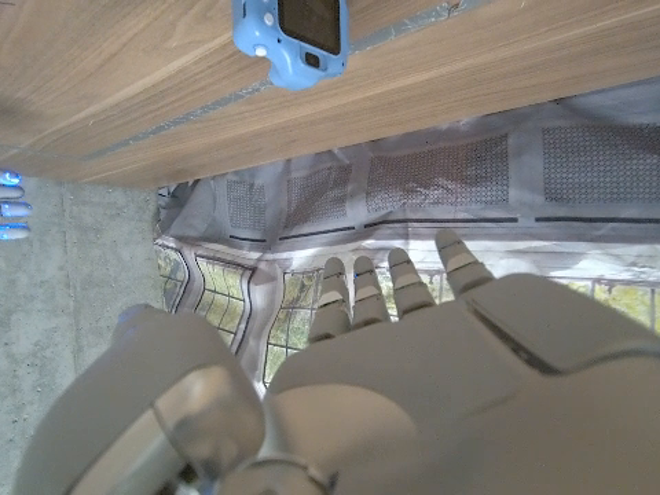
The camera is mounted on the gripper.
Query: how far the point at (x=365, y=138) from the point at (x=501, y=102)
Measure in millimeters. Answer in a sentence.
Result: The distance from the point at (x=365, y=138) to the point at (x=501, y=102) is 212 mm.
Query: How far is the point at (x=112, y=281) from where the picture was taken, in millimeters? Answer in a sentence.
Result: The distance from the camera to the point at (x=112, y=281) is 807 mm.
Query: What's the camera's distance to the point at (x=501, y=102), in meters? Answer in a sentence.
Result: The camera is separated from the point at (x=501, y=102) by 0.439 m.
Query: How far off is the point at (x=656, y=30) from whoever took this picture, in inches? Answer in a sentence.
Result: The point at (x=656, y=30) has a depth from the camera of 11.7 in.
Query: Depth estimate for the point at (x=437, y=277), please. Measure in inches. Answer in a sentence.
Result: The range from the camera to the point at (x=437, y=277) is 18.1 in.
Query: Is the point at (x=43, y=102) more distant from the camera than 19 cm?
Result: yes
